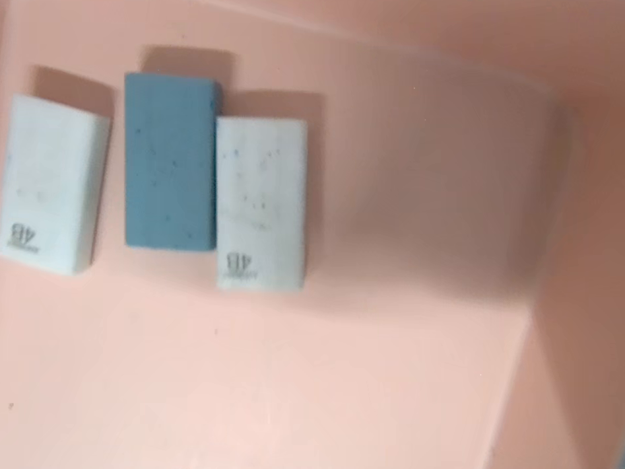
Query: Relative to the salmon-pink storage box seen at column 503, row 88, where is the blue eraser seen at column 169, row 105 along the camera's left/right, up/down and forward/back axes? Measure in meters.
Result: 0.093 to the left, 0.007 down, 0.007 back
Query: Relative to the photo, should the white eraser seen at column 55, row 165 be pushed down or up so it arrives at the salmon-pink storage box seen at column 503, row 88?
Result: up
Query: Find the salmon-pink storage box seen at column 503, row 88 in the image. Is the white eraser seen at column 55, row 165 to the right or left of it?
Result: left
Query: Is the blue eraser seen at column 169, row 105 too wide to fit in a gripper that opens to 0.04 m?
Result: no
